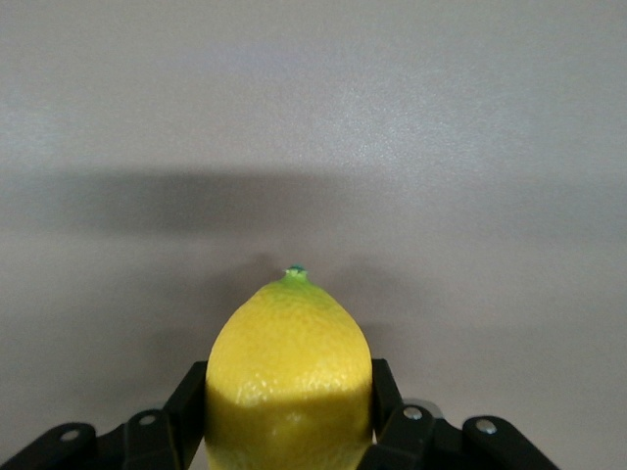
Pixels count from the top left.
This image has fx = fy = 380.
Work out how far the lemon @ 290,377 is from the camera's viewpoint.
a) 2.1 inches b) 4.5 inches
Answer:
b) 4.5 inches
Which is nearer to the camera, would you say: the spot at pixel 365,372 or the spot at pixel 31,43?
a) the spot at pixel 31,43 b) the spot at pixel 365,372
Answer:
b) the spot at pixel 365,372
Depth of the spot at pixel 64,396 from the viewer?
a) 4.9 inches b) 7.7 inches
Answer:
b) 7.7 inches
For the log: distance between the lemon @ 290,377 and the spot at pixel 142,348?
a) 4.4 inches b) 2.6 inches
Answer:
a) 4.4 inches
